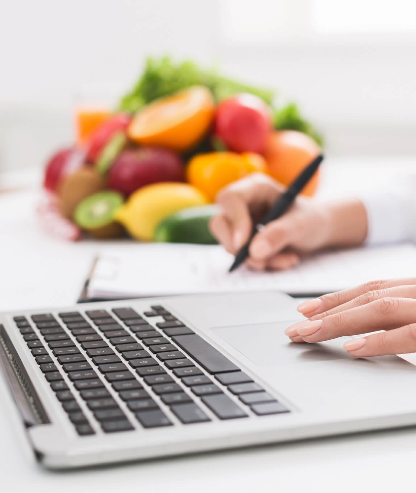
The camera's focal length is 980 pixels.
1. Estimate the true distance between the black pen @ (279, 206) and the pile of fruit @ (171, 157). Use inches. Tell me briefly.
~6.6 inches
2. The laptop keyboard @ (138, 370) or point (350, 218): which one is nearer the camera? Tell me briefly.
The laptop keyboard @ (138, 370) is in front.
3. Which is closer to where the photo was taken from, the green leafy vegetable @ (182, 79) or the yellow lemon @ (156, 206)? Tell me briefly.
The yellow lemon is closer.
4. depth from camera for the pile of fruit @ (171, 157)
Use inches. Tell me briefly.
The depth is 38.9 inches.
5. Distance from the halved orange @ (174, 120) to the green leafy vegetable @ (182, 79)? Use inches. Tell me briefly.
Roughly 5.9 inches in a straight line.
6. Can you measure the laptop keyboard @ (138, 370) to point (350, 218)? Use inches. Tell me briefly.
It's about 14.6 inches.
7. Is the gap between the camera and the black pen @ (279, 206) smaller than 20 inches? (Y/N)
N
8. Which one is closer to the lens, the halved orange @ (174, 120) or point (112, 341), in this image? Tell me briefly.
Point (112, 341) is closest.
